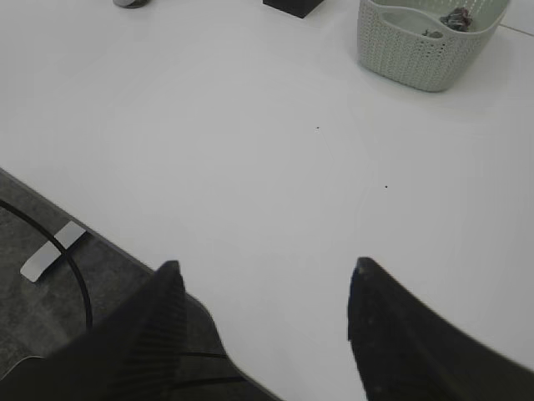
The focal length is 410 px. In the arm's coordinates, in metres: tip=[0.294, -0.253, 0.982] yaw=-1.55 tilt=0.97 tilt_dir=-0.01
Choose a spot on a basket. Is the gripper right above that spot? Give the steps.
Basket: pixel (394, 49)
Where the gripper would land: (247, 370)
Gap right in the image ≈ 0.167 m
Gap up in the image ≈ 0.334 m
Image right, in the arm's axes = (cos(yaw), sin(yaw)) = (cos(-1.55), sin(-1.55)) = (0.021, -1.000)
Image up, in the arm's axes = (-sin(yaw), cos(yaw)) = (1.000, 0.021)
Move = gap right × image right + gap up × image up = 0.167 × (0.021, -1.000) + 0.334 × (1.000, 0.021) = (0.338, -0.160) m
Goal = tip + move = (0.294, -0.253) + (0.338, -0.160) = (0.632, -0.413) m
Distance to move = √(0.338² + (-0.160)²) = 0.374 m
Lined up (within 0.02 m)? 0.374 ≥ 0.02, so no
